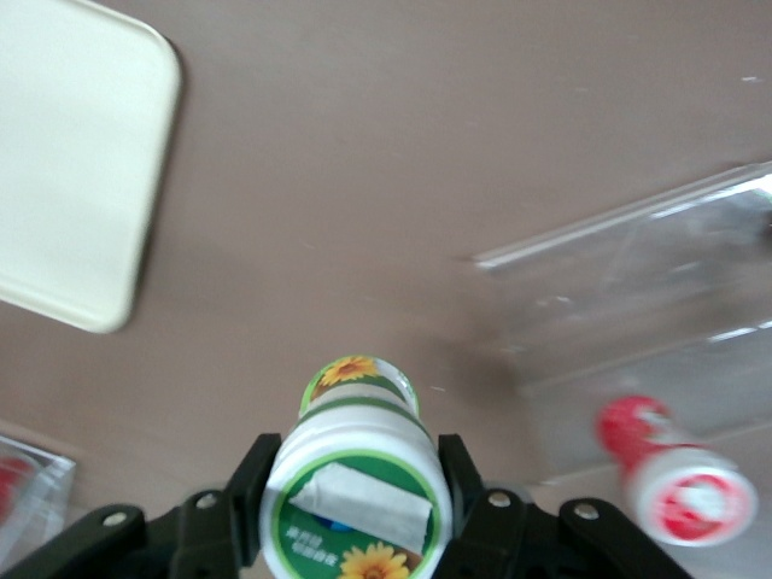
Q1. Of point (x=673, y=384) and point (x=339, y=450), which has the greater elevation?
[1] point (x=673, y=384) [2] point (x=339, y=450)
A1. 2

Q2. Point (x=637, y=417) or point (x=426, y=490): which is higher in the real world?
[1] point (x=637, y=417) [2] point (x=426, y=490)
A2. 2

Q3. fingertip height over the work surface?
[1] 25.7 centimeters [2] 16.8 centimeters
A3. 1

